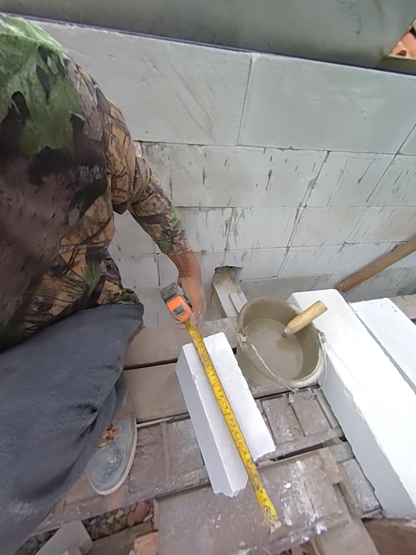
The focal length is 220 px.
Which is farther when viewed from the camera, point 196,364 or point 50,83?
point 196,364

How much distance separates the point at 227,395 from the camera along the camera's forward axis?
0.416 metres

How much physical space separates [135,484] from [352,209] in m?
1.178

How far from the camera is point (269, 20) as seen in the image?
592mm

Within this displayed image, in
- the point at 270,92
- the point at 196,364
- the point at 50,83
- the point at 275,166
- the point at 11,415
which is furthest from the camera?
the point at 275,166

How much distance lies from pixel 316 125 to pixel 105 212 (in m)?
0.758

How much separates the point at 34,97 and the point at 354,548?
0.915 m

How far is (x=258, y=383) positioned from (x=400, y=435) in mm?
342

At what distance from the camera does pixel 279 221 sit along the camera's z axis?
916 mm

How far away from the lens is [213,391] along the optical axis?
1.349 feet

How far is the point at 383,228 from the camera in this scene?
1063 mm

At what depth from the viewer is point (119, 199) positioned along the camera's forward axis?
0.245 metres

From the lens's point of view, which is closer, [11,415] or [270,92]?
[11,415]

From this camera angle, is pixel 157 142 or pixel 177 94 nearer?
pixel 177 94

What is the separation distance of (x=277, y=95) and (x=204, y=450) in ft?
3.089

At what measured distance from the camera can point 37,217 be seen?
6.21 inches

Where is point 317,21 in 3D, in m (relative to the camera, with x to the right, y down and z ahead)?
(0.302, -0.703, 0.603)

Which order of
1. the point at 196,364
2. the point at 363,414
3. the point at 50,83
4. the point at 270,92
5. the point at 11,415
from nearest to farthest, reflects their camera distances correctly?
the point at 50,83 < the point at 11,415 < the point at 196,364 < the point at 363,414 < the point at 270,92

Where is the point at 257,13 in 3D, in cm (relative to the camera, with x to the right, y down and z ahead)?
(13.1, -69.6, 57.8)

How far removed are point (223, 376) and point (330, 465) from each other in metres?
0.414

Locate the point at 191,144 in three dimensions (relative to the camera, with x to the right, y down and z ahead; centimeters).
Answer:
(-4.9, -39.0, 64.4)

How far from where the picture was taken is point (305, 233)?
1.002 meters

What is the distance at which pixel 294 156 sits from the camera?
0.728m
